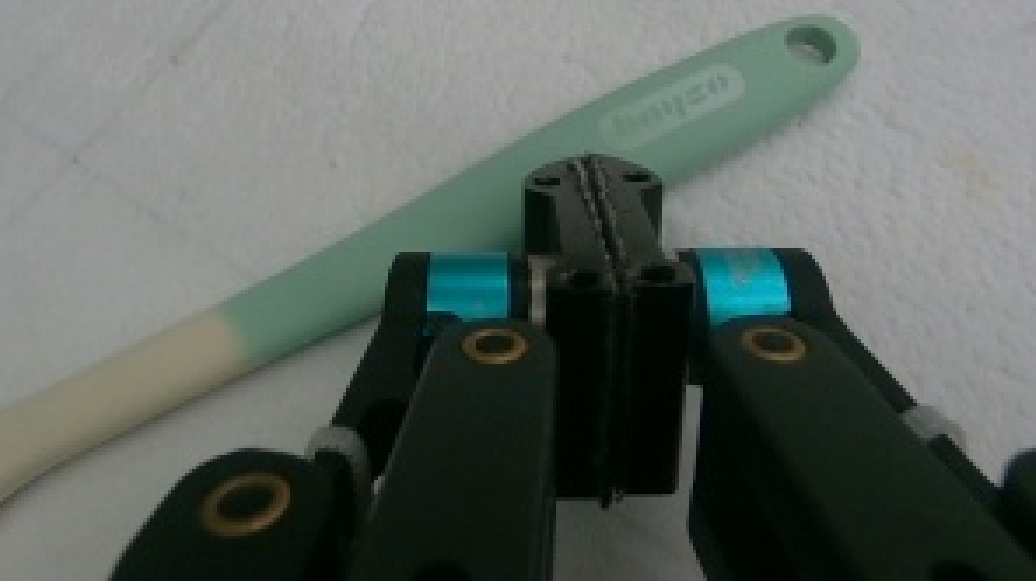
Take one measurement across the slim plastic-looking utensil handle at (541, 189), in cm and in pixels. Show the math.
Actual size ≈ 13.3 cm
Endpoints: (33, 443), (850, 35)
Size in the image = √((850 − 33)² + (443 − 35)²) = 913 px
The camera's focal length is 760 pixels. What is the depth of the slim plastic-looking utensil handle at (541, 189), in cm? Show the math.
Distance from the camera = focal length × actual size ÷ size in the image = 760 × 13.3 ÷ 913 = 11.1 cm
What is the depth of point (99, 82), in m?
0.131
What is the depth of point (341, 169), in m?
0.118
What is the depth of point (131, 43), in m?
0.135
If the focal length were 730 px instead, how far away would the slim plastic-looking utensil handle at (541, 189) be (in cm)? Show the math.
Distance from the camera = focal length × actual size ÷ size in the image = 730 × 13.3 ÷ 913 = 10.6 cm
